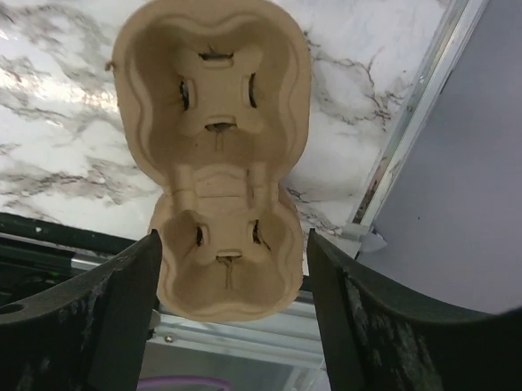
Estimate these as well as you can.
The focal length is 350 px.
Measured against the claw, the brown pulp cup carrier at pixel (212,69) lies left.
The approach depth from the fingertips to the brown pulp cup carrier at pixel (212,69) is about 123 millimetres.
